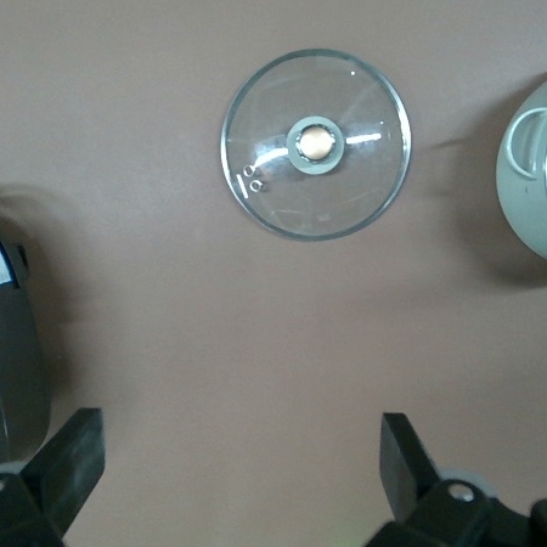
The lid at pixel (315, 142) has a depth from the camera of 57.8 cm.
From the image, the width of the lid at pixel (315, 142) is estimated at 24.0 cm.
